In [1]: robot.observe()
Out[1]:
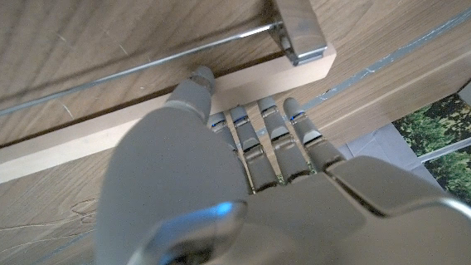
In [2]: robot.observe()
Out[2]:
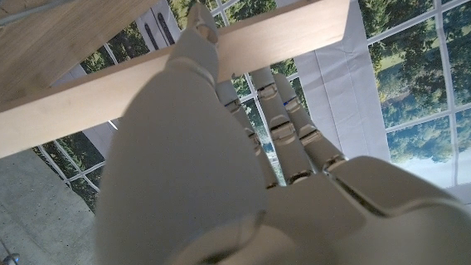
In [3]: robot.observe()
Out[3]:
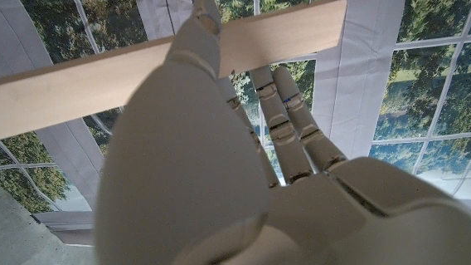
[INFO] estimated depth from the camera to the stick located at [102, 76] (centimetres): 12
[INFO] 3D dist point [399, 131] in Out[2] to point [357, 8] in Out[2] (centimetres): 28
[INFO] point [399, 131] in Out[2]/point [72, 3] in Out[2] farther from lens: point [399, 131] in Out[2]
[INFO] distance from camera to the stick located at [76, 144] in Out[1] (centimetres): 16
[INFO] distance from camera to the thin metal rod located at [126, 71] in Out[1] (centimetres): 13
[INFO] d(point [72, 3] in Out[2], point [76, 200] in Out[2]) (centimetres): 80
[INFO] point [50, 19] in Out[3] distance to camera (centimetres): 38
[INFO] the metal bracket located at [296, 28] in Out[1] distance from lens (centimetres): 10
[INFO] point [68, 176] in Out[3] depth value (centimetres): 58
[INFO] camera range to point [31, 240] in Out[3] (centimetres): 73
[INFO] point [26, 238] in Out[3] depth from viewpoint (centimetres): 72
